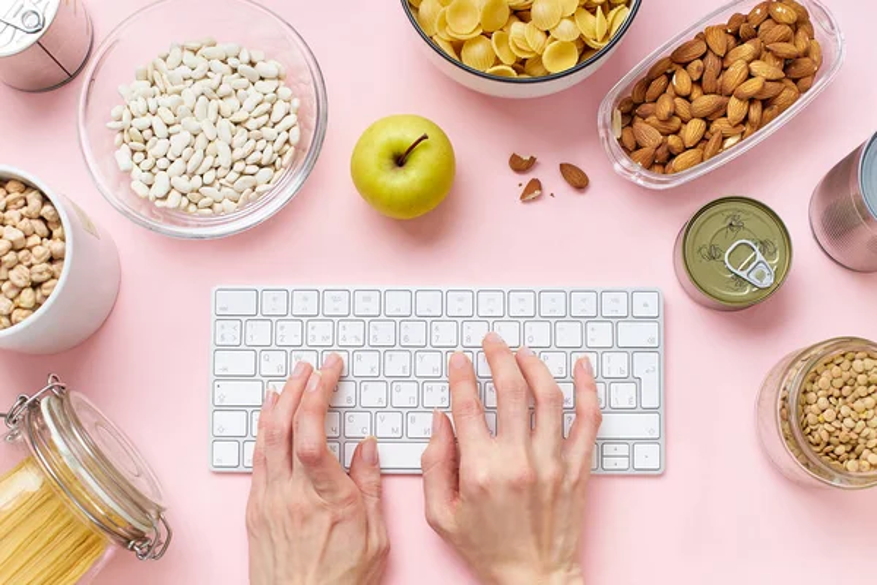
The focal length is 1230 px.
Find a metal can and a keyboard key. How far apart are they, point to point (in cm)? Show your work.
Metal can: pixel (733, 253), depth ≈ 72.6 cm
Keyboard key: pixel (648, 378), depth ≈ 74.9 cm
Difference in the image plane ≈ 8.8 cm
Depth difference = 74.9 − 72.6 = 2.3 cm
Distance = √(difference in the image plane² + depth difference²) = √(8.8² + 2.3²) = 9.1 cm
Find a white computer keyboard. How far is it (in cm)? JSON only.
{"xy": [421, 353], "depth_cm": 75.3}
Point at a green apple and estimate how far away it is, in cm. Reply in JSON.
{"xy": [404, 165], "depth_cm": 72.6}
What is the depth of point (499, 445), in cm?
72.8
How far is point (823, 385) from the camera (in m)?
0.705
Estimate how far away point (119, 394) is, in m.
0.764
